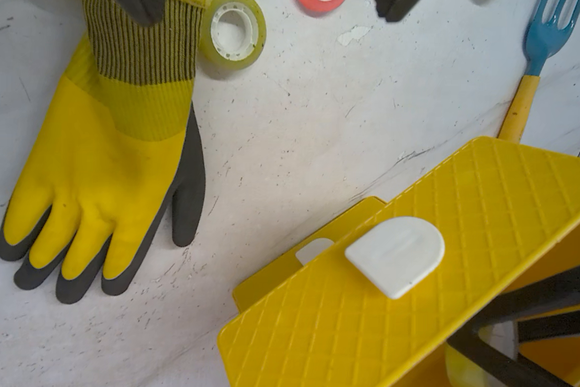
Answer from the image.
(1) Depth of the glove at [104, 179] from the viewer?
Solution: around 22.9 cm
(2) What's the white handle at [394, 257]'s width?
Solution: around 3.8 cm
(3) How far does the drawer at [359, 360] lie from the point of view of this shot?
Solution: around 12.8 cm
